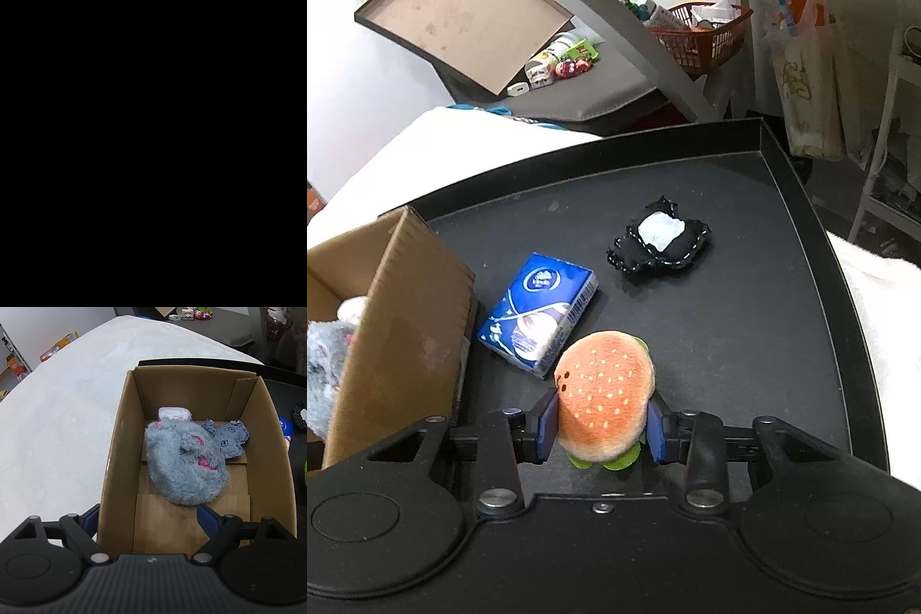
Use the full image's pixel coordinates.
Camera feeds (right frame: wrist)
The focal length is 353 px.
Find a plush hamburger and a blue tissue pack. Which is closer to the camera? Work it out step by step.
Plush hamburger: pixel (604, 399), depth: about 12.0 cm
Blue tissue pack: pixel (539, 313), depth: about 20.0 cm
Compare the depths: 12.0 < 20.0
Answer: plush hamburger
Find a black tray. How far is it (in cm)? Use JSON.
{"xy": [824, 264], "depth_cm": 16.8}
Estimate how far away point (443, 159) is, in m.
0.411
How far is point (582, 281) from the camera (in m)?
0.206
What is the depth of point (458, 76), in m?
0.517
